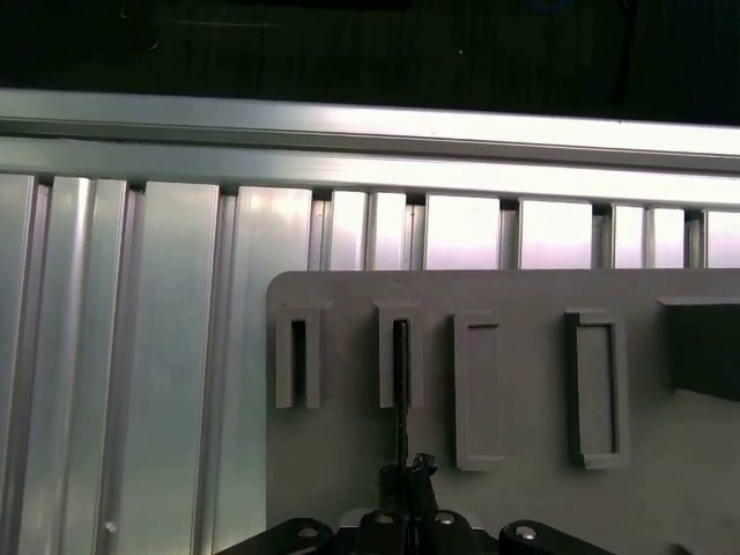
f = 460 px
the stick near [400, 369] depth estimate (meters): 0.169
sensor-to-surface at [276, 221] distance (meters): 0.191
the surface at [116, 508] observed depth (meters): 0.185
